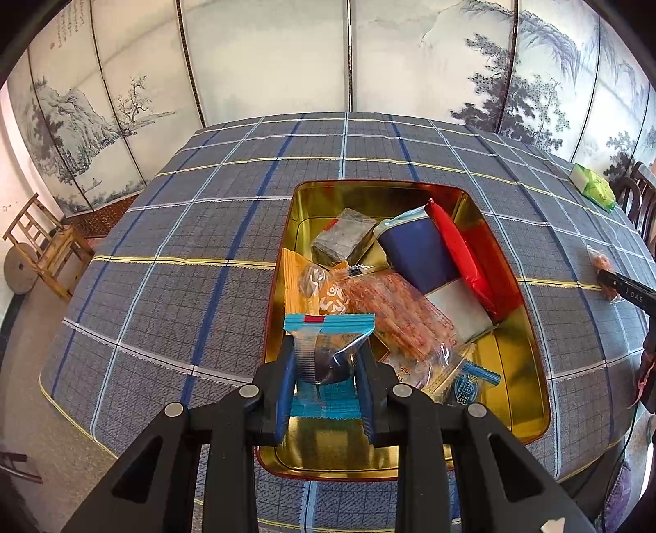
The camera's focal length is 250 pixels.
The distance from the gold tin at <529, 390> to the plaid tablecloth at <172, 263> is 34.9 cm.
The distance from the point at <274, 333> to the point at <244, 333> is 6.2 cm.
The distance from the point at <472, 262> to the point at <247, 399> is 17.1 cm.
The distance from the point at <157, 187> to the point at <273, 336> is 40.4 cm.
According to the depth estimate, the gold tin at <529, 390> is 12.0 cm from the camera.
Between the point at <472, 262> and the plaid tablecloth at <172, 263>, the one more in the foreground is the point at <472, 262>.
